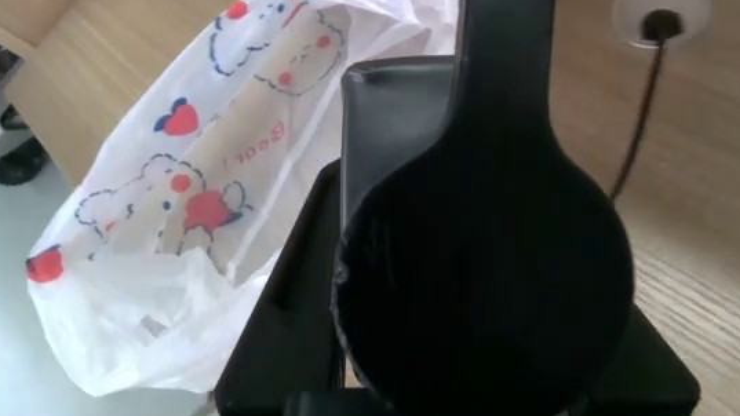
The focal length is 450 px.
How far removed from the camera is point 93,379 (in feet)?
0.865

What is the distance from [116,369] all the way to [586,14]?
0.375 meters

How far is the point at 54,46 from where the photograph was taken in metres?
0.514

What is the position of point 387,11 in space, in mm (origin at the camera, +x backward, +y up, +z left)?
(-283, 127, -12)

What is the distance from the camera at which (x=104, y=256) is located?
31.8 cm

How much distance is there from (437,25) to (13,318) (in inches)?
66.70

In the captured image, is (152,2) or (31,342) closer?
(152,2)

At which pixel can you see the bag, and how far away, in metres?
(218, 226), 0.354 metres

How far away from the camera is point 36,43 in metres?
0.536

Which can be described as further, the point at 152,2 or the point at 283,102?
the point at 152,2

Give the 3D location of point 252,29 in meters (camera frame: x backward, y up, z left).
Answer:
(-0.299, 0.121, 0.079)

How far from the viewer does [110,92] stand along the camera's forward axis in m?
0.446

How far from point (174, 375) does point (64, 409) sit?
128.8cm

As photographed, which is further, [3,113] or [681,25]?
[3,113]

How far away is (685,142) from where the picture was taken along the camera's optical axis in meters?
0.249

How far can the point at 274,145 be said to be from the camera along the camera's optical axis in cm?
36.2

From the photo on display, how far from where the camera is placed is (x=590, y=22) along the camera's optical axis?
29.6cm

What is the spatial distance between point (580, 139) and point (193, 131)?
0.266 m
